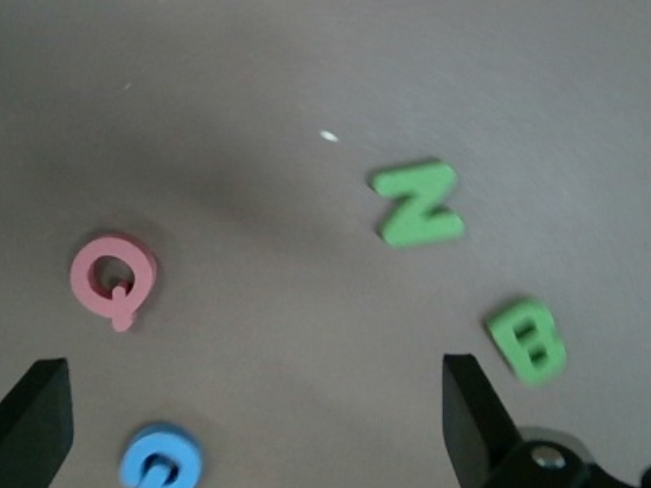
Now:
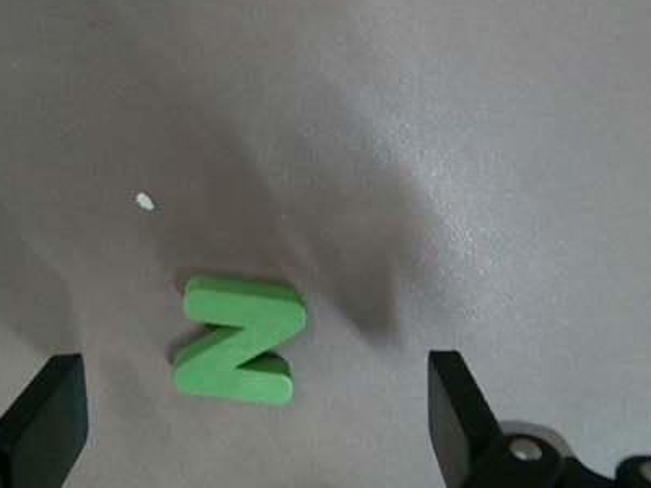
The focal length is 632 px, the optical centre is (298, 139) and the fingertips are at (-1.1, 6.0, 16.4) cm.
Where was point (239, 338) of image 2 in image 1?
[418, 201]
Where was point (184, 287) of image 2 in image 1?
[372, 181]
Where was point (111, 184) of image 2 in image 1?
[305, 133]
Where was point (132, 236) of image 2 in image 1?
[329, 160]
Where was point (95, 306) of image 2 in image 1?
[320, 213]
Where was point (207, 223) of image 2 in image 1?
[371, 137]
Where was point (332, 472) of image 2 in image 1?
[508, 273]
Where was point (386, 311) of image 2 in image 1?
[507, 159]
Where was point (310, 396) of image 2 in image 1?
[476, 224]
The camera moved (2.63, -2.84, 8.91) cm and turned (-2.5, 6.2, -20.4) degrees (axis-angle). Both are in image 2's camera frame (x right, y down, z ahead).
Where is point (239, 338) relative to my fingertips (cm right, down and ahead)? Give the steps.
Same point in image 1: (418, 201)
Lens distortion: small
With the camera's turn undone = (418, 201) rotated by (2.5, -6.2, 20.4) degrees = (326, 199)
Disparity in y = 199 - 338 = -139 px
Pixels from centre = 199 - 139 = 60 px
Depth = (focal length × move down - pixels from centre × move ahead) / disparity = (632 × (-2.84) - 60 × 8.91) / (-139) = (-1794.88 - 534.6) / (-139) = -2329.48 / (-139) = 16.8 cm
Right of the camera = (x - centre x) × depth / focal length = (239 - 298) × 16.8 / 632 = -1.6 cm
Down from the camera = (y - centre y) × depth / focal length = (338 - 139) × 16.8 / 632 = 5.3 cm
From the fingertips = (right, down, depth) - fingertips = (-1.6, 5.3, 16.8) - (-1.1, 6.0, 16.4) = (-0.5, -0.7, 0.4) cm
If I closed now, would that point be between the fingertips? yes
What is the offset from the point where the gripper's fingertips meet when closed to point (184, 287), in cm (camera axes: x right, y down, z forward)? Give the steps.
Same point in image 1: (372, 181)
Lens distortion: small
With the camera's turn undone = (372, 181) rotated by (2.5, -6.2, 20.4) degrees = (290, 165)
Disparity in y = 165 - 287 = -122 px
Pixels from centre = 165 - 139 = 26 px
Depth = (focal length × move down - pixels from centre × move ahead) / disparity = (632 × (-2.84) - 26 × 8.91) / (-122) = (-1794.88 - 231.66) / (-122) = -2026.54 / (-122) = 16.6 cm
Right of the camera = (x - centre x) × depth / focal length = (184 - 298) × 16.6 / 632 = -3.0 cm
Down from the camera = (y - centre y) × depth / focal length = (287 - 139) × 16.6 / 632 = 3.9 cm
From the fingertips = (right, down, depth) - fingertips = (-3.0, 3.9, 16.6) - (-1.1, 6.0, 16.4) = (-1.9, -2.1, 0.2) cm
If I closed now, would that point be between the fingertips? no
